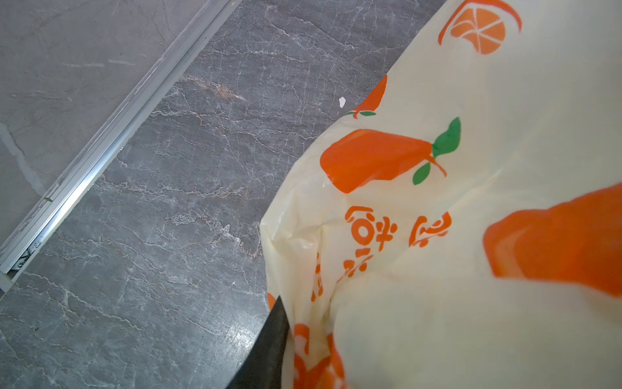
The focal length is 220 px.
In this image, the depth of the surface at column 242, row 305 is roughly 17.3 cm.
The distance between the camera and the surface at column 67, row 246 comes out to 18.6 cm.
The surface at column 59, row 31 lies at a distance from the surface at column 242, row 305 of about 27.6 cm.
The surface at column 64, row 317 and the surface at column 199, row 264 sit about 11.3 cm from each other.
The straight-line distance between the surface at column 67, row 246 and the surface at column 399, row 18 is 36.7 cm.
